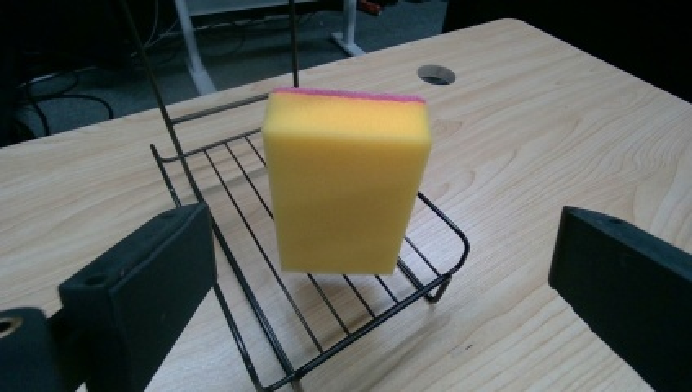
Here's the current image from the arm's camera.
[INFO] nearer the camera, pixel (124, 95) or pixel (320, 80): pixel (320, 80)
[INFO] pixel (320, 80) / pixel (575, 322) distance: 35.0cm
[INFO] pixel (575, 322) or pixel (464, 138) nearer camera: pixel (575, 322)
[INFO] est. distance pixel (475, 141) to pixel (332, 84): 18.0cm
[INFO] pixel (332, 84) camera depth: 42.6cm
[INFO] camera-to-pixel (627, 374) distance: 22.6cm
